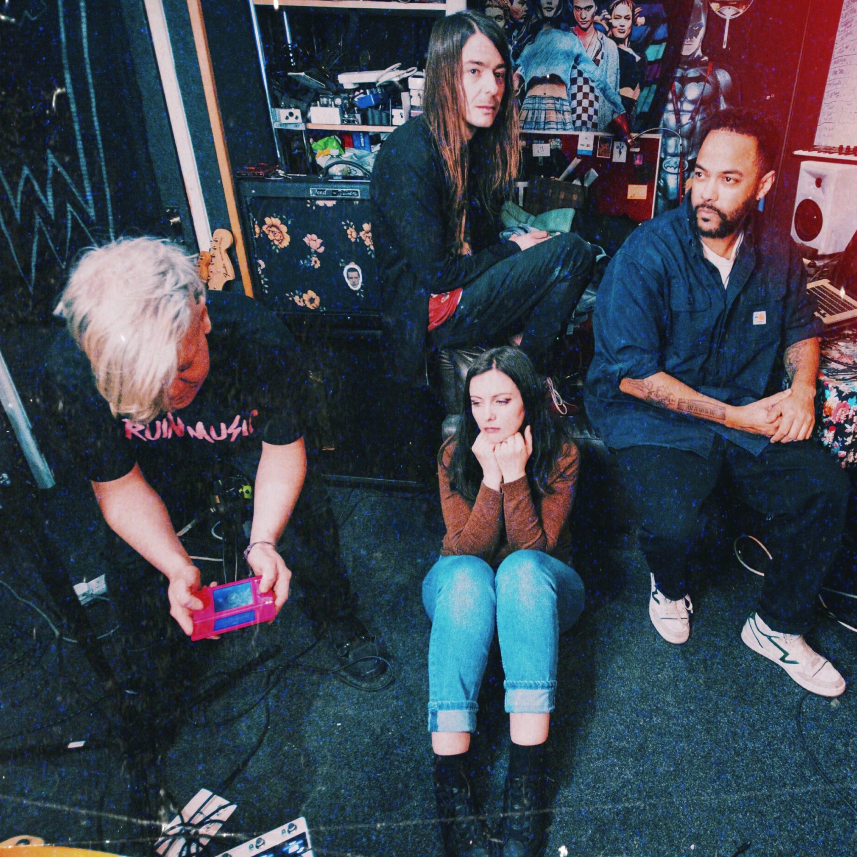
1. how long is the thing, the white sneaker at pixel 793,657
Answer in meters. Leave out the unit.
0.26
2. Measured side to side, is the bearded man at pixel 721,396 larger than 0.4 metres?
Yes.
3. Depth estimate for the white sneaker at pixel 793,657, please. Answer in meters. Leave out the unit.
1.56
